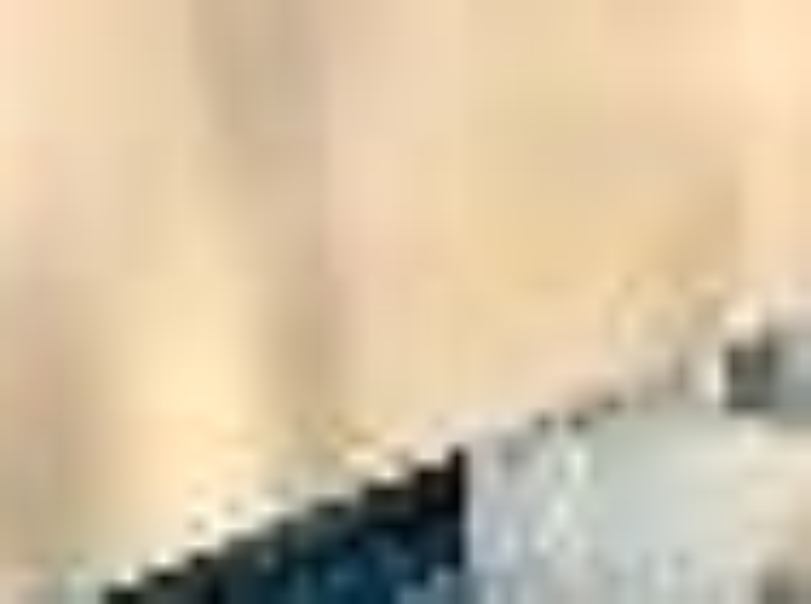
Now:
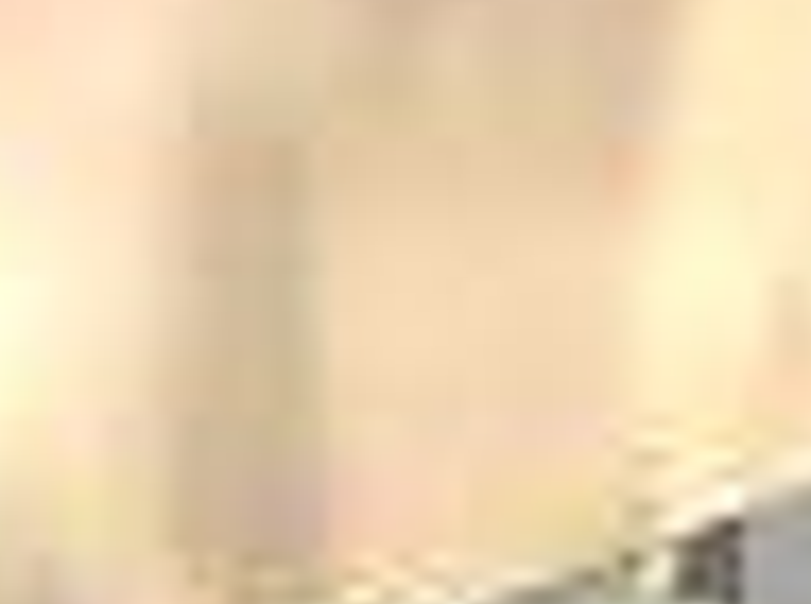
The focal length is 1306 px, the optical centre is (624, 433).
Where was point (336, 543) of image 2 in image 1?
[358, 386]
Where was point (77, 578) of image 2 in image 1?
[83, 428]
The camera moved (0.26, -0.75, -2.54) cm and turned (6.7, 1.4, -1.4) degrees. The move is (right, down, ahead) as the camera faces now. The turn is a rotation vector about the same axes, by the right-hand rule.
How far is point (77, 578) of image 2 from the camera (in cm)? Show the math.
Match in image 1: (83, 428)
Lens distortion: too large to triangulate
Depth by eye ≈ 35.1 cm
